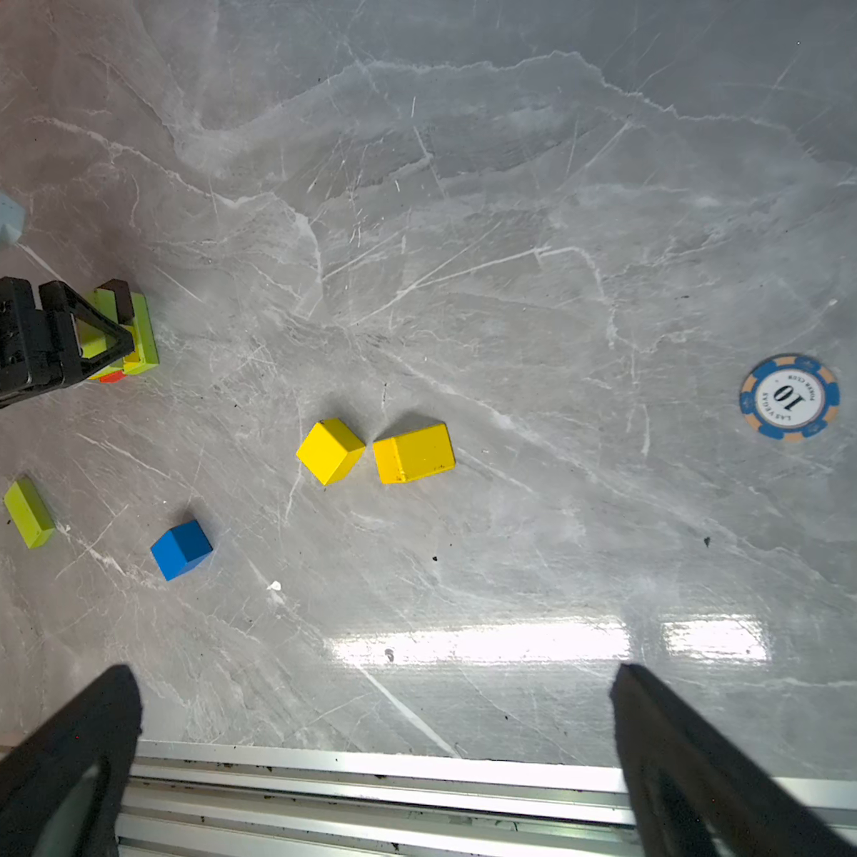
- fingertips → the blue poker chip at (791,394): 0.27m
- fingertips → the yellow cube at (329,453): 0.23m
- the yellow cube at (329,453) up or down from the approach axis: down
